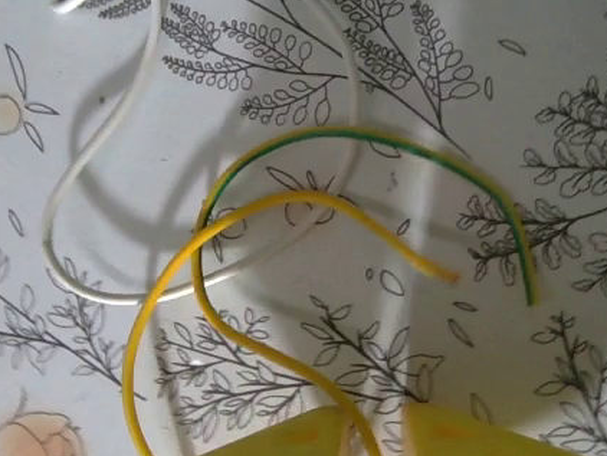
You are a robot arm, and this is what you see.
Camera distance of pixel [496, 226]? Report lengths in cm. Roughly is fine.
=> 9 cm
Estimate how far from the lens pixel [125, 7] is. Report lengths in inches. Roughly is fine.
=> 4 in
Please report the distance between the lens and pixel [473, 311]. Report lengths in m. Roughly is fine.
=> 0.09 m
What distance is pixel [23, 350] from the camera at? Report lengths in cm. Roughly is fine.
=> 11 cm
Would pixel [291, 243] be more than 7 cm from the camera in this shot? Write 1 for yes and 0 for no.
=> 1
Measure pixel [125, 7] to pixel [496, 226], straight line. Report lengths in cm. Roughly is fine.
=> 8 cm
